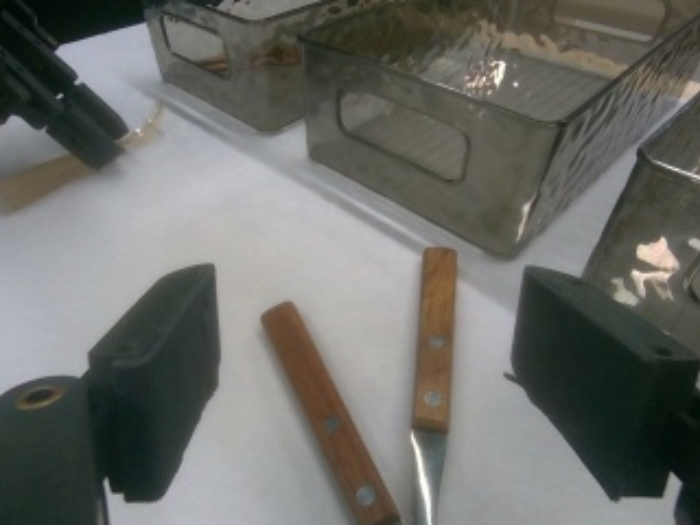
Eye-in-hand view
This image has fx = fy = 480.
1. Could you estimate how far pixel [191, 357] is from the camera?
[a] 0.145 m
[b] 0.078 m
b
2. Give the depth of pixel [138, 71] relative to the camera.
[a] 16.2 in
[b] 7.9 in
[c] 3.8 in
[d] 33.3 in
a
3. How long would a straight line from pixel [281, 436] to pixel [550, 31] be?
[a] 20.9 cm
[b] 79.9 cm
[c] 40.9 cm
c
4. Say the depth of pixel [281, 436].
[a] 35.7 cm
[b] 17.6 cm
b
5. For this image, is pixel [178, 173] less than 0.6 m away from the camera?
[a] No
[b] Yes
b
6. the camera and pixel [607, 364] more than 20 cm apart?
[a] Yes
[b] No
b
